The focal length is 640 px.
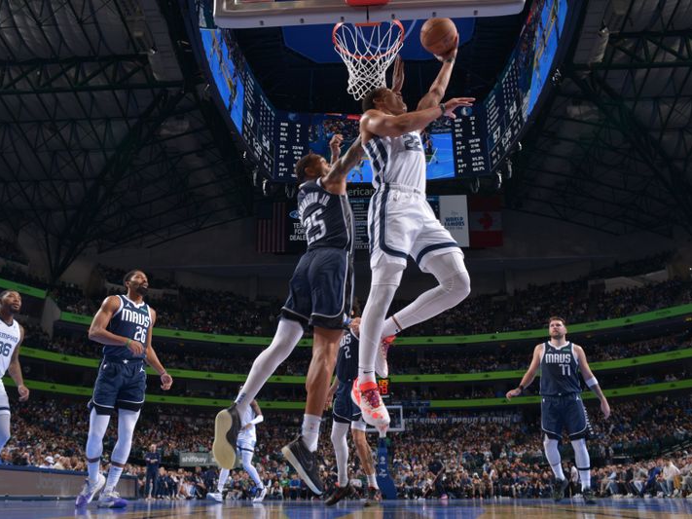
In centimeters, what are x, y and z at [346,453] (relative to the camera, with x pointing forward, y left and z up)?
(770, 0, -232)

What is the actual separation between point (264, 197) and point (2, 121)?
1318 cm

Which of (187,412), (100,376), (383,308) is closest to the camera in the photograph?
(383,308)

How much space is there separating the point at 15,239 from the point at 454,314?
25.9m

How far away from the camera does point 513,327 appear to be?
37.8 m

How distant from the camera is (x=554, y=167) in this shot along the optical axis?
1279 inches

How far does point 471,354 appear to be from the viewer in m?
40.3

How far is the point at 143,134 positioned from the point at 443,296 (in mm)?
25263

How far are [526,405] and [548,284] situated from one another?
26.3 feet

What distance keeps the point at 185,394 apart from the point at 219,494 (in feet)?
82.7

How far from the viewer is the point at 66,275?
37614 millimetres

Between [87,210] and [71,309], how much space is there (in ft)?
23.5

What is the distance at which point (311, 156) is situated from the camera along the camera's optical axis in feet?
18.1

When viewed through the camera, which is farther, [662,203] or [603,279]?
[603,279]

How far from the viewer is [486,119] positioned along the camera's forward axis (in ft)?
77.9

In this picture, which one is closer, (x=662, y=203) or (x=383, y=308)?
(x=383, y=308)

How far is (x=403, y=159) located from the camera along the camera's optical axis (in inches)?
210

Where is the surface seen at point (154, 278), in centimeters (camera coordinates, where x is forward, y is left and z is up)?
(3993, 1185, -120)

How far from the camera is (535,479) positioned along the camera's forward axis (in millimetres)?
22235

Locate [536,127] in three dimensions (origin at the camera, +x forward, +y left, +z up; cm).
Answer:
(2648, -789, 548)

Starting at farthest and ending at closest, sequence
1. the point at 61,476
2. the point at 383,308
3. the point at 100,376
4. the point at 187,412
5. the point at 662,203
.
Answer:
1. the point at 187,412
2. the point at 662,203
3. the point at 61,476
4. the point at 100,376
5. the point at 383,308

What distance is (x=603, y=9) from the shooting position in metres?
17.7

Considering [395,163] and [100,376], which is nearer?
[395,163]
